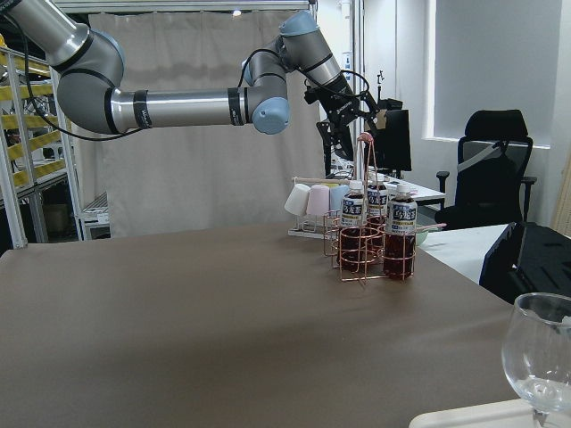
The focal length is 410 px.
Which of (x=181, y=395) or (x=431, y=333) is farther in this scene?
(x=431, y=333)

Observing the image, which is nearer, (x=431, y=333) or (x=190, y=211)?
(x=431, y=333)

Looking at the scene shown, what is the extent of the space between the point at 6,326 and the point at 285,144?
57.46 inches

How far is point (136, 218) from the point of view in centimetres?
199.9

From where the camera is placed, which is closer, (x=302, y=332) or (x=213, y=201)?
(x=302, y=332)

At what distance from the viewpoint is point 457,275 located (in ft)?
3.121

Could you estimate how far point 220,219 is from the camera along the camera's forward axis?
207.3cm

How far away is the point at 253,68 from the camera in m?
0.889

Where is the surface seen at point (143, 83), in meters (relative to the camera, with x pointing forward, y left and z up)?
(1.896, 0.659, 0.595)

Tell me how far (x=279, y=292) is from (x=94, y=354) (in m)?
0.383

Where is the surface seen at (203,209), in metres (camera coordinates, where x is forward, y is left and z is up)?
(2.047, 0.411, 0.018)

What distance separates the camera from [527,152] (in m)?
2.958

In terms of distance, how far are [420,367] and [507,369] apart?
24.0cm

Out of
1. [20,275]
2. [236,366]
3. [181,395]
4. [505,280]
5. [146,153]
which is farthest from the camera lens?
[146,153]

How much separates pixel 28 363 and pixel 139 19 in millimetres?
1620

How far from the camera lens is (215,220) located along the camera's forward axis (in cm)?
207.0

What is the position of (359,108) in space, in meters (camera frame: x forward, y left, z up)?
(0.973, -0.173, 0.246)

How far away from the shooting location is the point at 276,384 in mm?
603

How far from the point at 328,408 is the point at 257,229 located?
90.6cm

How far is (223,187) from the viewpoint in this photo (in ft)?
6.704

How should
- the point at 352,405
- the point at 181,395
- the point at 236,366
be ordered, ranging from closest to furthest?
the point at 352,405
the point at 181,395
the point at 236,366

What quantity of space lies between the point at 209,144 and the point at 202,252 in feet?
3.006

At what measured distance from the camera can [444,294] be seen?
2.800 feet
